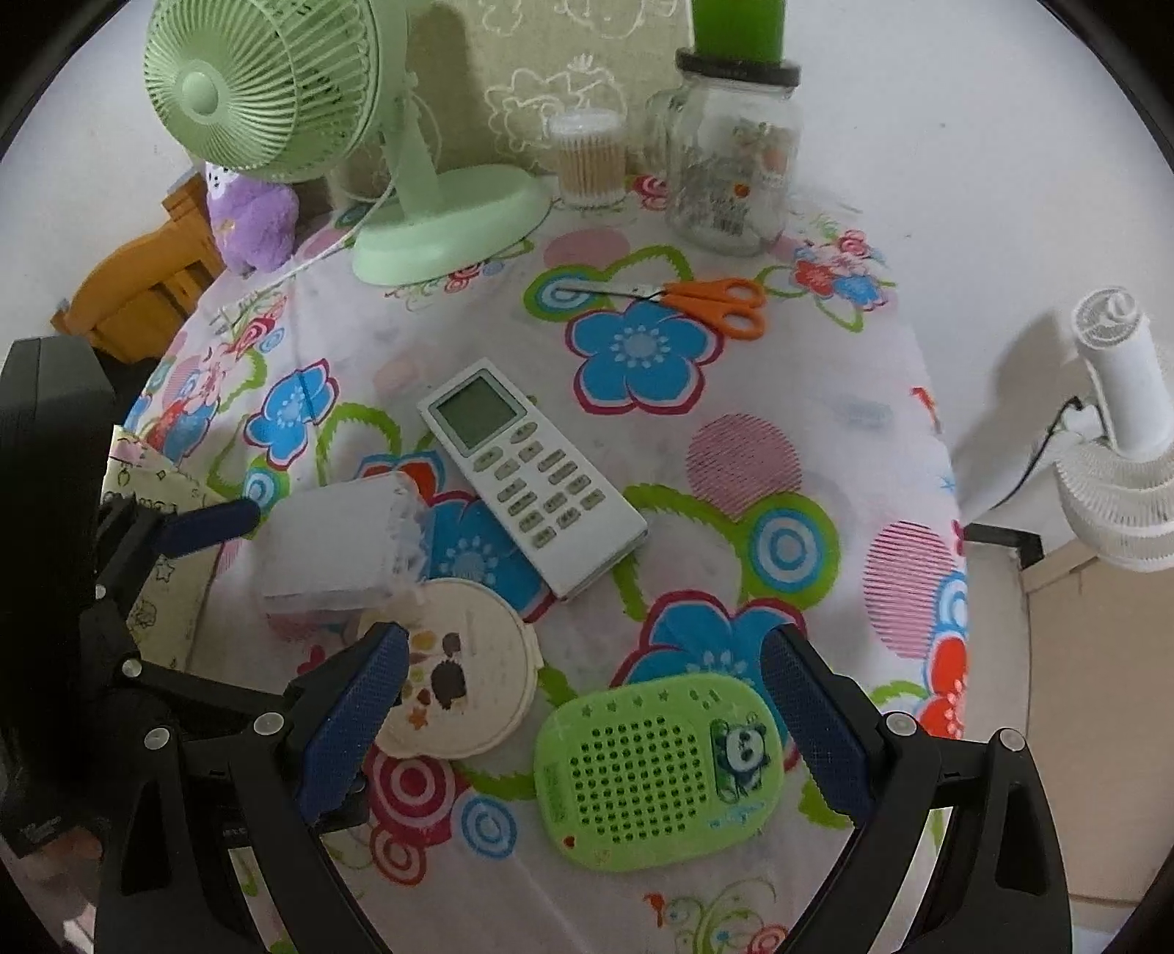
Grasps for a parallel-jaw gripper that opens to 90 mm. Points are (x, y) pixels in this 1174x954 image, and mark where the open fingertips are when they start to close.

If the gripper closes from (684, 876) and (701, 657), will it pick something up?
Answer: Yes

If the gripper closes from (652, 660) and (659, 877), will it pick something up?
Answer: Yes

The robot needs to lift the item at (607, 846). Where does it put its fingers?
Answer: [[654, 877], [657, 660]]

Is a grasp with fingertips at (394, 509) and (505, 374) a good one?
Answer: No

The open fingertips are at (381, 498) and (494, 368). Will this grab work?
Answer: No

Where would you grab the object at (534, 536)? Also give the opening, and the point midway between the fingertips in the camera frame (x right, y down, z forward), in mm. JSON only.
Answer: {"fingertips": [[467, 517], [577, 432]], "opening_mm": 62, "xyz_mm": [-26, -13, 198]}

